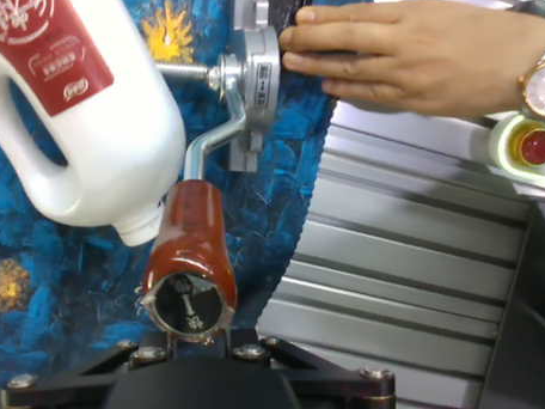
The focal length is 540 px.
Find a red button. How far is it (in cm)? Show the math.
Location: (538, 146)
Opposite edges: (537, 132), (537, 164)
Span in pixels = 164 - 132 = 32 px
Actual span ≈ 2.6 cm
Depth = focal length · actual span / span in pixels = 540 · 2.6 / 32 = 43.9 cm
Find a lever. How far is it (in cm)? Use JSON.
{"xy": [193, 232], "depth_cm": 19.9}
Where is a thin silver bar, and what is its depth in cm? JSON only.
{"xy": [194, 160], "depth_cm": 31.5}
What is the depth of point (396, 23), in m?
0.386
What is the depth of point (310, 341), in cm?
51.3
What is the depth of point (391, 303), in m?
0.512
